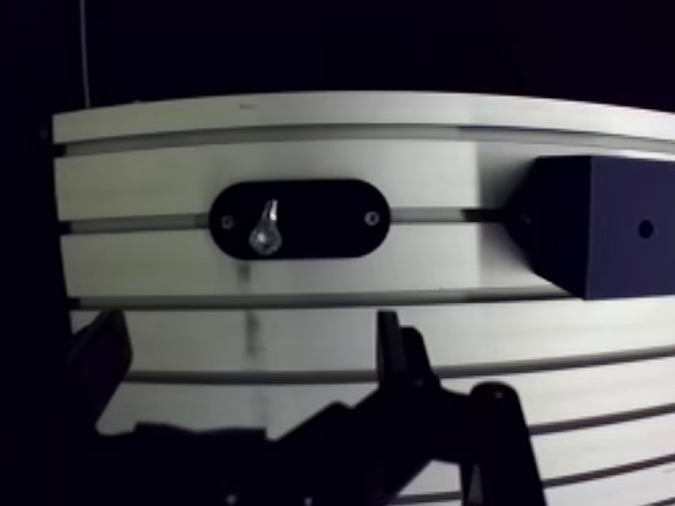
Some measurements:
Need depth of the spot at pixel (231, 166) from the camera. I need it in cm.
Depth: 29.8 centimetres.
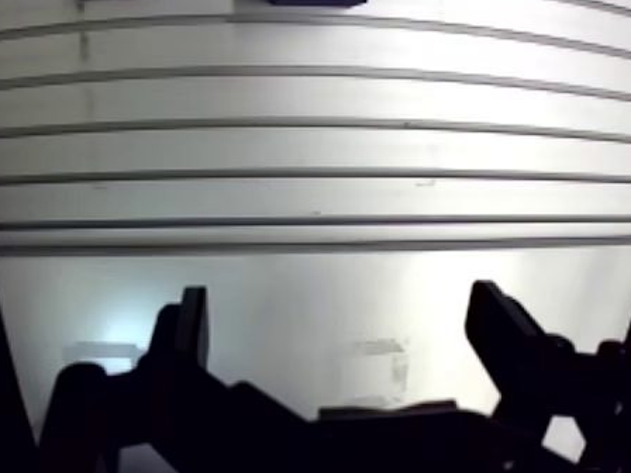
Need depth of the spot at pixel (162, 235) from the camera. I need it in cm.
Depth: 53.2 centimetres.
